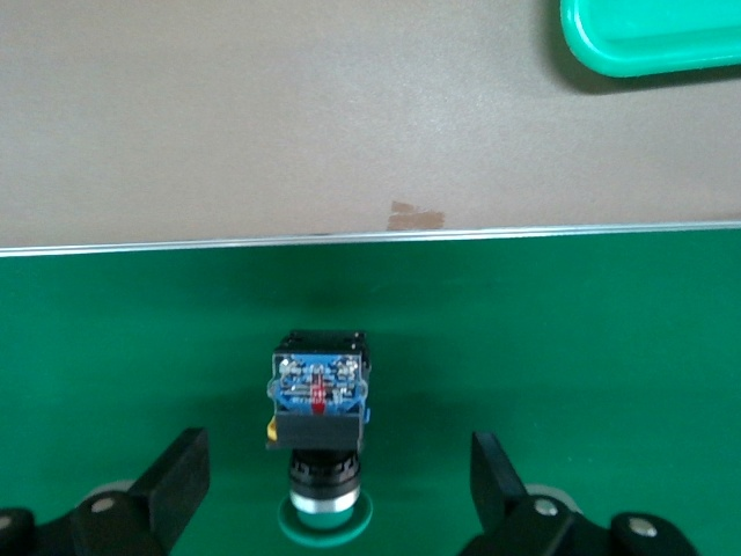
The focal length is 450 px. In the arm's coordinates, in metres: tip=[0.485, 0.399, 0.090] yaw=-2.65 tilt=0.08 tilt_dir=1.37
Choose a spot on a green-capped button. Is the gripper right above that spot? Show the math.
Green-capped button: pixel (318, 405)
Going straight down, the gripper lands at: (344, 443)
Error right in the image ≈ -0.006 m
Error up in the image ≈ 0.023 m
Image right, in the arm's axes = (cos(yaw), sin(yaw)) = (cos(-2.65), sin(-2.65)) = (-0.882, -0.472)
Image up, in the arm's axes = (-sin(yaw), cos(yaw)) = (0.472, -0.882)
Move = error right × image right + error up × image up = -0.006 × (-0.882, -0.472) + 0.023 × (0.472, -0.882) = (0.016, -0.017) m
Target = tip + move = (0.485, 0.399) + (0.016, -0.017) = (0.501, 0.382) m
Distance to move = √(0.016² + (-0.017)²) = 0.023 m
Lined up (within 0.02 m)? 0.023 ≥ 0.02, so no
